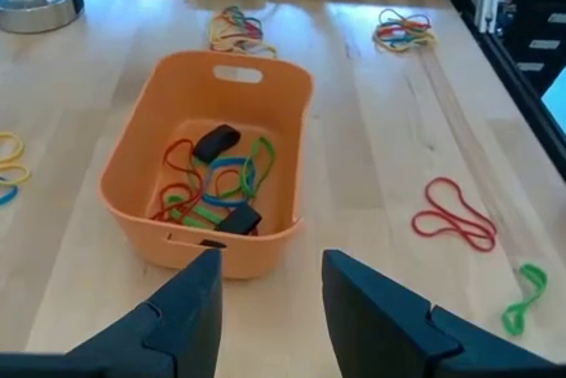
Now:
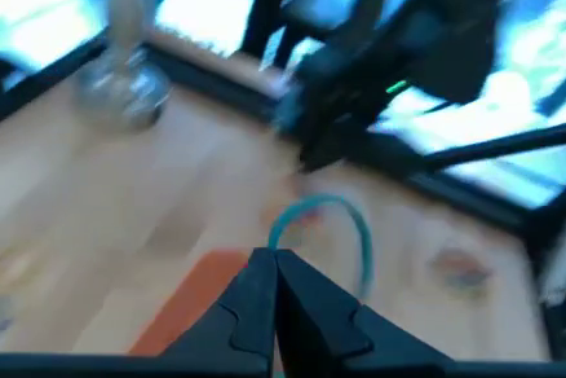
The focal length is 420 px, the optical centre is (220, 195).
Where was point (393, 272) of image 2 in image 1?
[342, 52]
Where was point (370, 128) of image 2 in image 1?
out of view
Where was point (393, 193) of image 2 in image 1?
out of view
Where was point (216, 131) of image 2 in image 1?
[139, 2]
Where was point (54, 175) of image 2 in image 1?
[4, 80]
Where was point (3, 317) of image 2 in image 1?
[10, 187]
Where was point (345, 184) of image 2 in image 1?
[277, 4]
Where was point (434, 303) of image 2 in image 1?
[386, 62]
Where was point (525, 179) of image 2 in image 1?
out of view
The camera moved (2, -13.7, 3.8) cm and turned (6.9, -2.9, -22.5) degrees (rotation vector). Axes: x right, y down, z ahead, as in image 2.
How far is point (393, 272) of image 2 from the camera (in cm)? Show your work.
In image 1: (342, 52)
Lens distortion: small
With the camera's turn undone = (342, 52) rotated by (-6.9, 2.9, 22.5) degrees = (397, 164)
Parallax in y = 164 - 272 = -108 px
Pixels from centre = 164 - 195 = -31 px
Depth = (focal length * move down - pixels from centre * move ahead) / parallax = (420 * (-13.7) - (-31) * 3.8) / (-108) = (-5754 - (-117.8)) / (-108) = -5636.2 / (-108) = 52.2 cm
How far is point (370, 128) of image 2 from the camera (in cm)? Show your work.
In image 1: out of view, so can't triangulate
Estimated depth ≈ 42.2 cm
